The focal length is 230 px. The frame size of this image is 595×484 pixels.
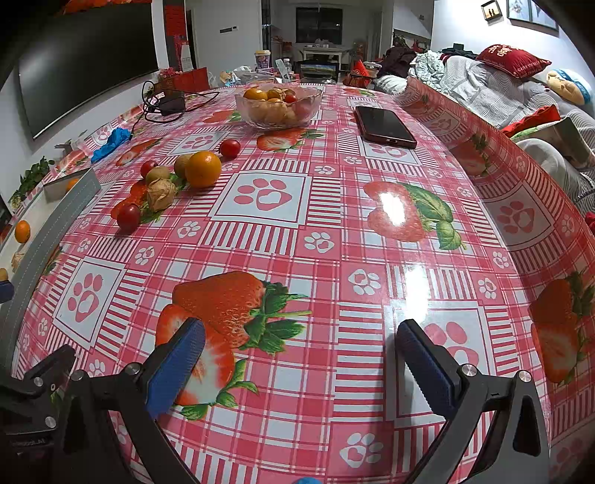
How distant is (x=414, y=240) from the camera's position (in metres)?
0.151

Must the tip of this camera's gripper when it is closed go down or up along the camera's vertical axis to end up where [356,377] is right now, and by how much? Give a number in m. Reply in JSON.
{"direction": "down", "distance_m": 0.022}

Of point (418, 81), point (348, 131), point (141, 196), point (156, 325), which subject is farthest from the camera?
point (418, 81)

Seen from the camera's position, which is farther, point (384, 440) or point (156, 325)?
point (156, 325)

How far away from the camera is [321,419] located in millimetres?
83

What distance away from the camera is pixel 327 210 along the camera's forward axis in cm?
16.9

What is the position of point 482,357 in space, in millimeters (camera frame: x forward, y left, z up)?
(93, -108, -61)

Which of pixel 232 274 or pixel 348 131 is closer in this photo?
pixel 232 274

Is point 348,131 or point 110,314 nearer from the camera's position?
point 110,314

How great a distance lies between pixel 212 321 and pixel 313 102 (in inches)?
10.99

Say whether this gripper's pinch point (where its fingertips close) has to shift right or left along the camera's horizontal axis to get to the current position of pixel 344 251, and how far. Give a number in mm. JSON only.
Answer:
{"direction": "right", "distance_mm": 27}

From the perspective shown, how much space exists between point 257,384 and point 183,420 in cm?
4.4

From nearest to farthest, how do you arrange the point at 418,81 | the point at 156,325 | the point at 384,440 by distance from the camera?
the point at 384,440 < the point at 156,325 < the point at 418,81

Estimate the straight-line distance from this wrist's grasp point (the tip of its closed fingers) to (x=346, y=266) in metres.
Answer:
0.040

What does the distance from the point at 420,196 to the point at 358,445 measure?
0.195 meters

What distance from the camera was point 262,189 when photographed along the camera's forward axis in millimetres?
185

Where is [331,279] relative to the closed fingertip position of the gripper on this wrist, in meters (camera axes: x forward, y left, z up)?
(0.002, -0.017, 0.022)

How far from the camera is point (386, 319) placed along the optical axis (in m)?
0.115

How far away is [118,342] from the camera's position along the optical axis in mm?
99

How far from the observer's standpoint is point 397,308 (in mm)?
118

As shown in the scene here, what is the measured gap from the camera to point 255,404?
88 millimetres

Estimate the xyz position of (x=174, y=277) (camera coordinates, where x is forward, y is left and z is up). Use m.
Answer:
(0.130, 0.080, -0.014)

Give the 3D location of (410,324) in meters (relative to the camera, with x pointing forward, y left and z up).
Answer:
(0.097, -0.052, -0.033)

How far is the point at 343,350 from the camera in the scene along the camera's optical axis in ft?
0.343

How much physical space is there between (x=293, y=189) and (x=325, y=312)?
0.110 metres

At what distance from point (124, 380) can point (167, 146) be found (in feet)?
1.051

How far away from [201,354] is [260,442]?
0.174ft
